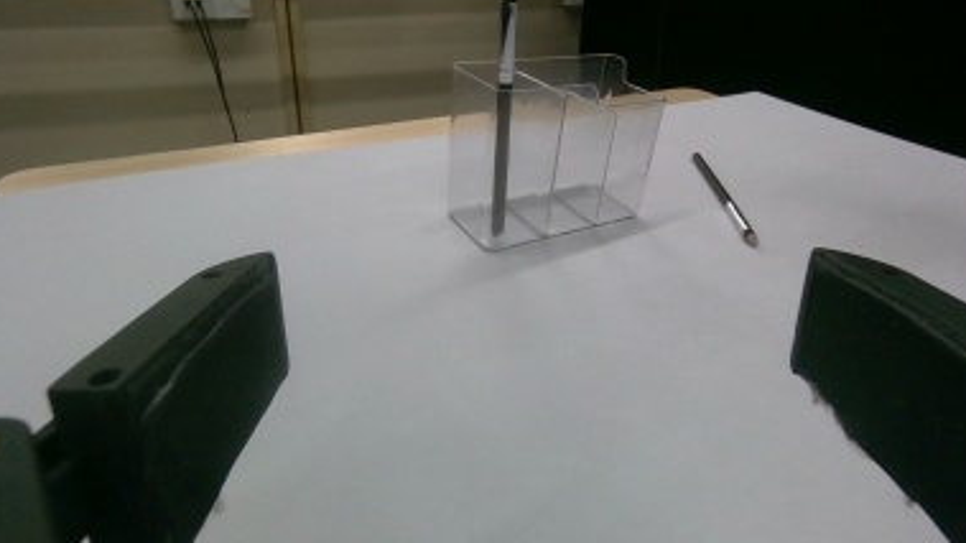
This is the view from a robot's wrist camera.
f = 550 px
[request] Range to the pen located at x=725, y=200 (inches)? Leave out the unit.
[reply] 16.5
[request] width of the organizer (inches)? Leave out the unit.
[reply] 5.2
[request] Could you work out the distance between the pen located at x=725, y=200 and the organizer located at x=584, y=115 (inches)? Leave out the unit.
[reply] 6.5
